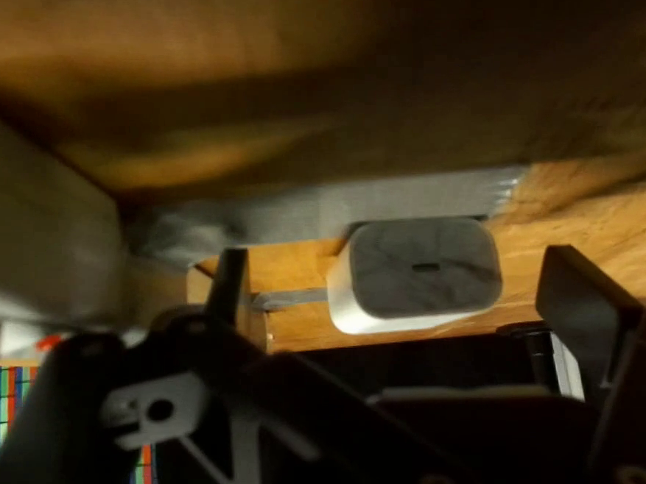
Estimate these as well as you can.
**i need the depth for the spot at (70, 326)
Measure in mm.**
Approx. 101 millimeters.

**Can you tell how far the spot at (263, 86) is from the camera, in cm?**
Approx. 8.2 centimeters.

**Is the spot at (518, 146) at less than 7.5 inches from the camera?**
Yep.

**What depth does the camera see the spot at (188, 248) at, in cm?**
Approx. 15.3 centimeters.

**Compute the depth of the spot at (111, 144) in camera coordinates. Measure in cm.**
Approx. 9.4 centimeters.

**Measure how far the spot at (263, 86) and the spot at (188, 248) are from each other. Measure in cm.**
Approx. 8.1 centimeters.

